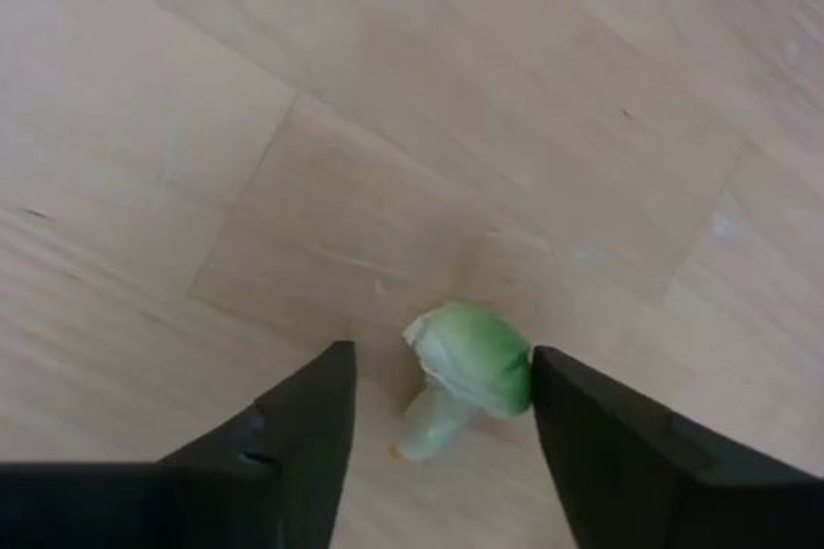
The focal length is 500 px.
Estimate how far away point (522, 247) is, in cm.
11.9
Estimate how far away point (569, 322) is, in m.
0.13
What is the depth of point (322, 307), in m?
0.11
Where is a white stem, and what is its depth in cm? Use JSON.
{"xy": [438, 414], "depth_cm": 10.9}
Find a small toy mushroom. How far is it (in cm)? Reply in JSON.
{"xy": [469, 348], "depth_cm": 10.2}
